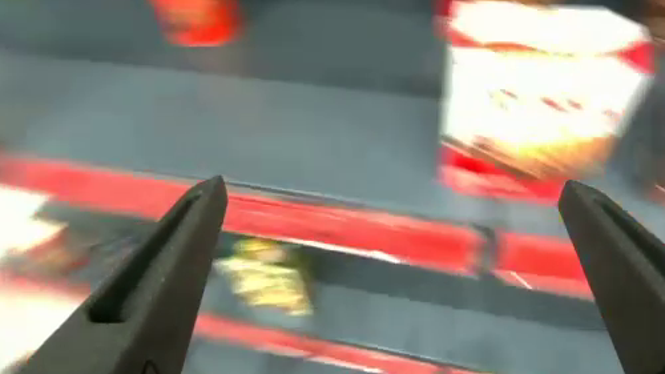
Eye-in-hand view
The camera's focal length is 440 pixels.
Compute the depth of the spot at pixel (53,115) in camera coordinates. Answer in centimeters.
Somewhere near 45.6 cm.

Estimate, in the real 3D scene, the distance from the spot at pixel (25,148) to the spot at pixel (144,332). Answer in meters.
Approximately 0.439 m.

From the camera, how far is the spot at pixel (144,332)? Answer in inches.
About 3.1 in.

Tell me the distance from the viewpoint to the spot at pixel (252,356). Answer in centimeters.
Estimated at 101.7 cm.

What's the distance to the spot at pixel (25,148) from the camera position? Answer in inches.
I'd estimate 17.0 in.

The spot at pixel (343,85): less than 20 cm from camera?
Nope.

